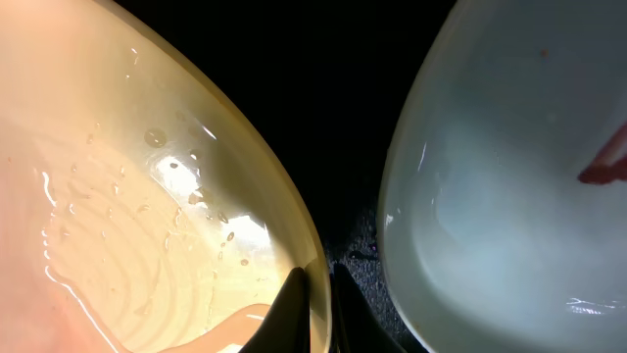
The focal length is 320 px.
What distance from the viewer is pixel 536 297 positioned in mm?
103

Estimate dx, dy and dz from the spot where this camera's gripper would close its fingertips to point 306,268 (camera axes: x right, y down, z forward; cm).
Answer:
(-0.1, -0.7, 0.1)

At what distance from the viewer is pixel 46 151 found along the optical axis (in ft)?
0.27

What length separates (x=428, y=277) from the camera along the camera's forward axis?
102 mm

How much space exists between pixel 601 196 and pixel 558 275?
28mm

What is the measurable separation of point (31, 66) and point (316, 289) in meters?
0.09

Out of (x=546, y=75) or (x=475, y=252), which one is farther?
(x=475, y=252)

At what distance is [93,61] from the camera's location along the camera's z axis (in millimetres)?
76

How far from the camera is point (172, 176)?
87mm

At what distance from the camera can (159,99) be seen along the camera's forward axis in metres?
0.08

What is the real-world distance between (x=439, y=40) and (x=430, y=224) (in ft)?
0.17

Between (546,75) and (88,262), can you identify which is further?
(88,262)

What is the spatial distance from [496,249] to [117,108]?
0.11 meters

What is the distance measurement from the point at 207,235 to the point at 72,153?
0.04 metres

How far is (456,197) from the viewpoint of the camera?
0.298 ft

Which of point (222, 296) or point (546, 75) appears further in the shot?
point (222, 296)

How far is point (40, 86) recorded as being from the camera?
78 mm

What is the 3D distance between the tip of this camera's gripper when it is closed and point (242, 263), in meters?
0.02

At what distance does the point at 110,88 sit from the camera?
7.8cm

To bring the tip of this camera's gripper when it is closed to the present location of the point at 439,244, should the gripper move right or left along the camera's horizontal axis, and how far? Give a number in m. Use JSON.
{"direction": "right", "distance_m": 0.039}

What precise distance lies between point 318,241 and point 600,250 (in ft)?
0.28

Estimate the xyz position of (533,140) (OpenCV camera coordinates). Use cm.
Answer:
(5.9, -0.9, 8.4)

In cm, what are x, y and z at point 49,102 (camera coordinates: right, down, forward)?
(-6.6, -1.8, 7.9)

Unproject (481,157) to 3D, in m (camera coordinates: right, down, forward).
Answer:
(0.046, -0.005, 0.086)
